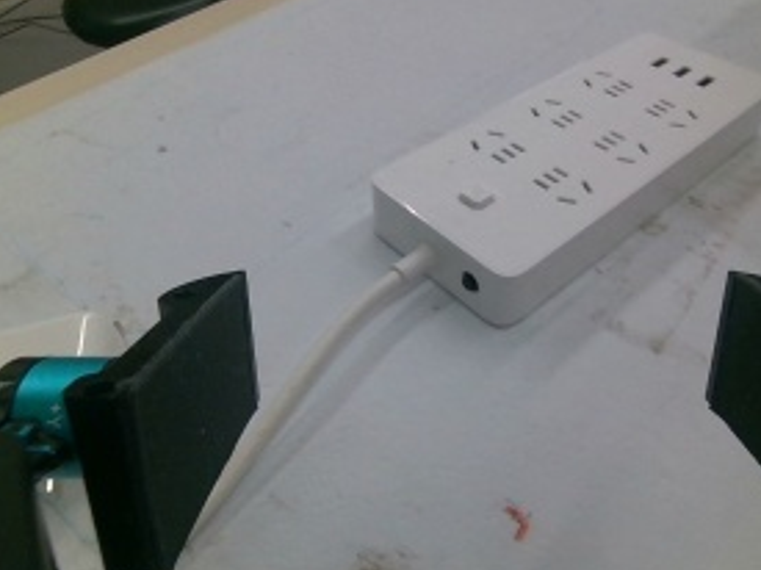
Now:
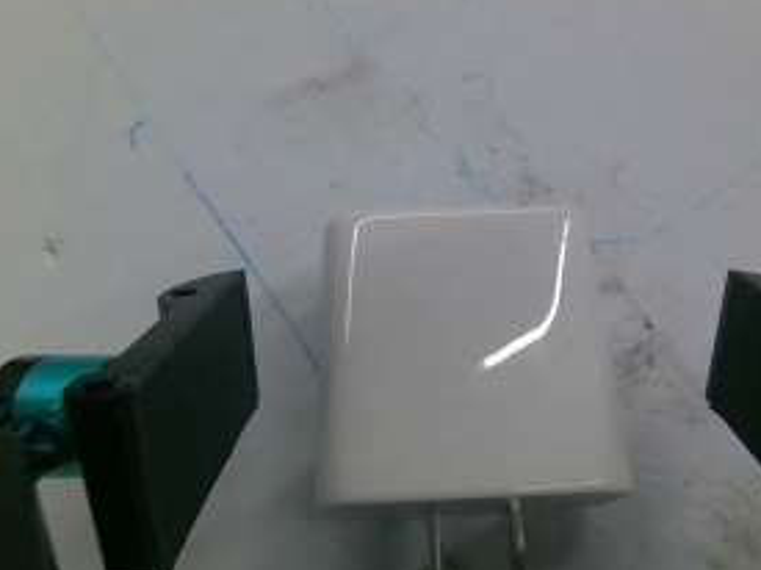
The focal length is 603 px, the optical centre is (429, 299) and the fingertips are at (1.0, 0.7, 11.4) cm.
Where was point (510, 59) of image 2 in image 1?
[122, 249]
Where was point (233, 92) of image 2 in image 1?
out of view
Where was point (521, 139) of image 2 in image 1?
[120, 289]
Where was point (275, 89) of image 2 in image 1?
out of view
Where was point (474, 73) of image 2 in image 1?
[98, 261]
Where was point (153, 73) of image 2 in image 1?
out of view
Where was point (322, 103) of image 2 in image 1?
[5, 295]
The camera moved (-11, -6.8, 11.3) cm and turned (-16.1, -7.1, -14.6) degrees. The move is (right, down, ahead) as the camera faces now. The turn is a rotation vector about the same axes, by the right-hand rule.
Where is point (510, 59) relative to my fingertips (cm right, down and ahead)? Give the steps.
Same point in image 1: (122, 249)
Lens distortion: small
With the camera's turn undone = (122, 249) rotated by (16.1, 7.1, 14.6) degrees = (235, 8)
Shift in x = 235 - 510 = -275 px
Pixels from centre = 235 - 429 = -194 px
Depth = (focal length · move right - pixels from centre · move ahead) / shift = (603 · (-11) - (-194) · 11.3) / (-275) = (-6633 - (-2192.2)) / (-275) = -4440.8 / (-275) = 16.1 cm
Right of the camera = (x - centre x) · depth / focal length = (510 - 429) · 16.1 / 603 = 2.2 cm
Down from the camera = (y - centre y) · depth / focal length = (59 - 299) · 16.1 / 603 = -6.4 cm
Offset = (right, down, depth) - fingertips = (2.2, -6.4, 16.1) - (1.0, 0.7, 11.4) = (1.2, -7.1, 4.7) cm
Would closing now pinch that exact spot? no
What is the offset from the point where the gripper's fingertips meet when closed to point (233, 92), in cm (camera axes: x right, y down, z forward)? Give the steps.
Same point in image 1: out of view, so can't triangulate
Estimated depth ≈ 15.0 cm
Right of the camera = (x - centre x) · depth / focal length = (233 - 429) · 15.0 / 603 = -4.9 cm
Down from the camera = (y - centre y) · depth / focal length = (92 - 299) · 15.0 / 603 = -5.1 cm
Offset = (right, down, depth) - fingertips = (-4.9, -5.1, 15.0) - (1.0, 0.7, 11.4) = (-5.9, -5.8, 3.6) cm
Would closing now pinch that exact spot? no
